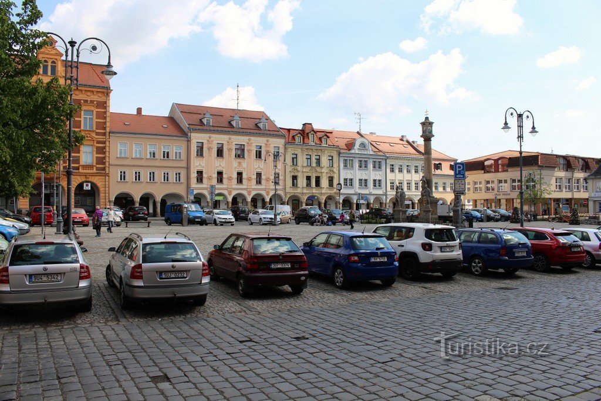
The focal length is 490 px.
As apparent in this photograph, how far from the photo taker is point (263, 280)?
10.9 m

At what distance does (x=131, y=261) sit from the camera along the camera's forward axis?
9.53m

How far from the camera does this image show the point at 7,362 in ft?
20.9

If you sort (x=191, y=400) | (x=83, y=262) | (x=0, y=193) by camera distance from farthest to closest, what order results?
(x=0, y=193)
(x=83, y=262)
(x=191, y=400)

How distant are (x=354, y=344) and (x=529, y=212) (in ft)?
179

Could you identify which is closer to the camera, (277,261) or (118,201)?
(277,261)

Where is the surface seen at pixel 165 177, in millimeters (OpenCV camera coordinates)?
(-16090, -2804, 58531)

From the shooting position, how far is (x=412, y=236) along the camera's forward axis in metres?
14.1

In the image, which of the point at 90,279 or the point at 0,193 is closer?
the point at 90,279

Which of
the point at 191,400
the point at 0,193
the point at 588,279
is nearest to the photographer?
the point at 191,400

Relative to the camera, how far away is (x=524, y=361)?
6496mm

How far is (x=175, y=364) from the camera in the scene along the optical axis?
251 inches

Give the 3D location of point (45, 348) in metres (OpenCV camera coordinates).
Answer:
(-3.67, 2.13, 7.05)

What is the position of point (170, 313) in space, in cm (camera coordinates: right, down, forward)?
(-252, 220, 952)

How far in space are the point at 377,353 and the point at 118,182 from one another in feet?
176

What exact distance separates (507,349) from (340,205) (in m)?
61.6

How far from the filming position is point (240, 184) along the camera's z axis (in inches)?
2488

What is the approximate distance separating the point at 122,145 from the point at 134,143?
1.33 meters

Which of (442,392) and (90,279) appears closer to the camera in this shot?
(442,392)

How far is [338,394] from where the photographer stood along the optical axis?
535 centimetres

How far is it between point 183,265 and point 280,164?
57215 millimetres

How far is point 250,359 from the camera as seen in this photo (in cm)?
662

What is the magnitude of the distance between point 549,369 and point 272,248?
6410 mm
